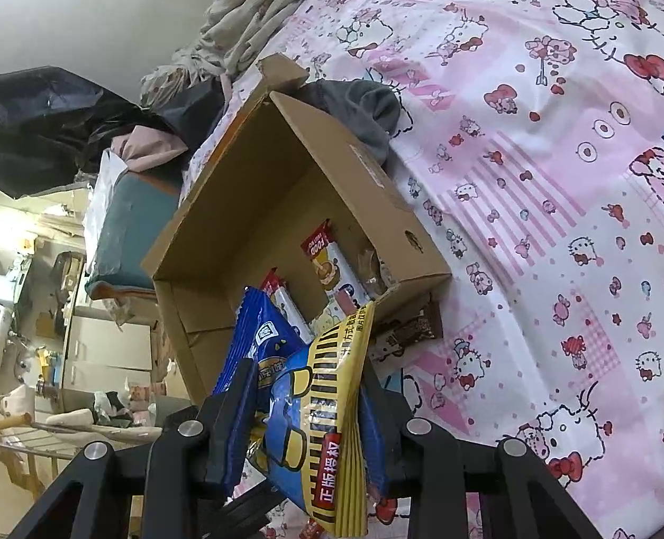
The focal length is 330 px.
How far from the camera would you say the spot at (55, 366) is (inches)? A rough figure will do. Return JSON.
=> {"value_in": 70}
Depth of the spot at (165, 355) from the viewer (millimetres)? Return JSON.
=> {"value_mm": 2269}
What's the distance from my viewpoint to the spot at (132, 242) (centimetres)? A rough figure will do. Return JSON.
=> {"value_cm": 69}
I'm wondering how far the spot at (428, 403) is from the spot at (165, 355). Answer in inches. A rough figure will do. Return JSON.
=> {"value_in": 100}
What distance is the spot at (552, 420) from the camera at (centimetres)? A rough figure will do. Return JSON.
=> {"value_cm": 15}
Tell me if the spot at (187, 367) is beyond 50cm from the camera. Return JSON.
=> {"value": false}
